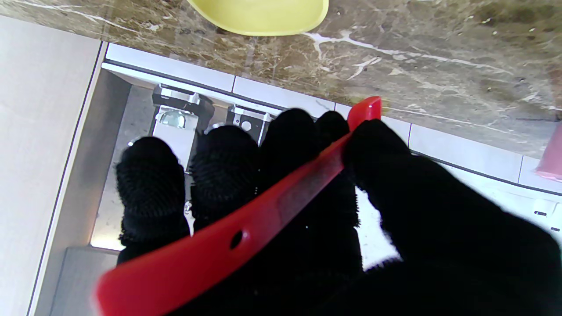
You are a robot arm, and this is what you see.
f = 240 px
Prompt: Is the spot at pixel column 153, row 129 in front of the spot at pixel column 274, row 40, as seen from the camera?
Response: nope

Prompt: I'd like the distance from the camera to the spot at pixel column 86, row 121.
Response: 0.446 metres

Prompt: Give the depth of the spot at pixel column 189, row 113 relative to the camera.
Response: 0.475 metres

Prompt: What's the camera depth reading for the spot at pixel column 239, row 53?
Response: 0.315 metres

Prompt: I'd like the distance from the camera to the spot at pixel column 72, row 102.
Response: 0.438 metres

Prompt: If you stretched a string from the spot at pixel column 28, row 175 straight to the spot at pixel column 239, row 53, how long would it be?
Response: 0.432 metres

Prompt: Estimate depth: the spot at pixel column 28, row 175.
Response: 0.413 metres

